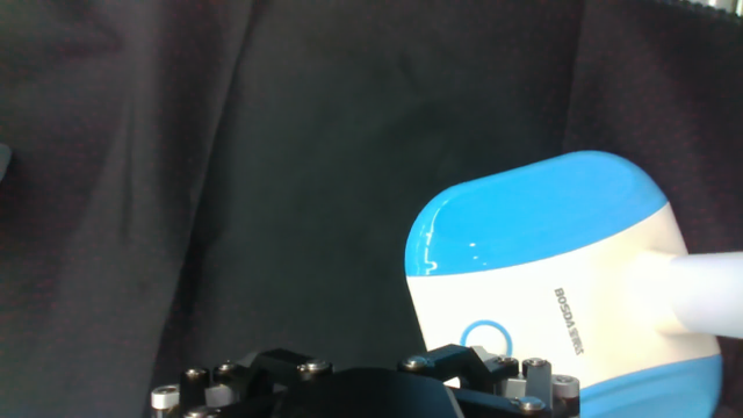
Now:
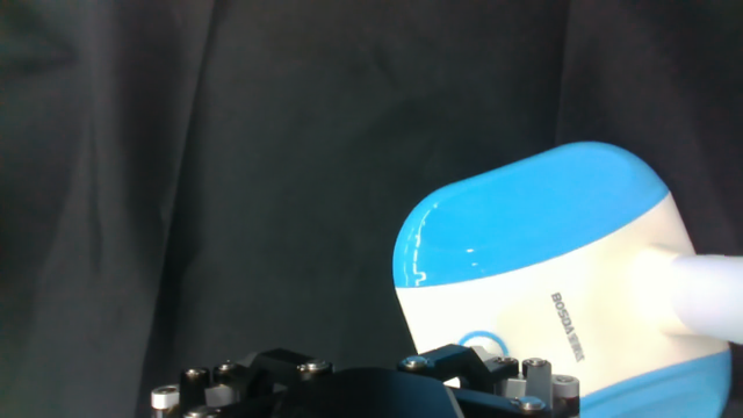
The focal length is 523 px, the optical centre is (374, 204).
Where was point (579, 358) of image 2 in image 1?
[579, 351]
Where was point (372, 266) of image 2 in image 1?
[384, 256]
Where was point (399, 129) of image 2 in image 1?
[417, 130]
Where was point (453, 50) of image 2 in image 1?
[471, 60]
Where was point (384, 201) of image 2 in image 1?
[399, 196]
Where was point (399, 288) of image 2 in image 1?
[410, 277]
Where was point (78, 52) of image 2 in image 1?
[123, 41]
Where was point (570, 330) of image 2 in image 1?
[571, 324]
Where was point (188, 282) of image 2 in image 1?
[210, 261]
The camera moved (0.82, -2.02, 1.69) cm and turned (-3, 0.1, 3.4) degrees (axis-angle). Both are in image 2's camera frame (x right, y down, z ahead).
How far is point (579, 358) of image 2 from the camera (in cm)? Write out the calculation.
In image 1: (579, 351)
Lens distortion: small
With the camera's turn undone = (579, 351) rotated by (3, -0.1, -3.4) degrees = (583, 310)
Shift in y = 310 - 358 = -48 px
Pixels from centre = 310 - 204 = 106 px
Depth = (focal length * move down - pixels from centre * move ahead) / shift = (523 * (-2.02) - 106 * 1.69) / (-48) = (-1056.46 - 179.14) / (-48) = -1235.6 / (-48) = 25.7 cm
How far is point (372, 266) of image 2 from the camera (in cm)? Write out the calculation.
In image 1: (384, 256)
Lens distortion: small
With the camera's turn undone = (384, 256) rotated by (3, -0.1, -3.4) degrees = (385, 228)
Shift in y = 228 - 266 = -38 px
Pixels from centre = 228 - 204 = 24 px
Depth = (focal length * move down - pixels from centre * move ahead) / shift = (523 * (-2.02) - 24 * 1.69) / (-38) = (-1056.46 - 40.56) / (-38) = -1097.02 / (-38) = 28.9 cm
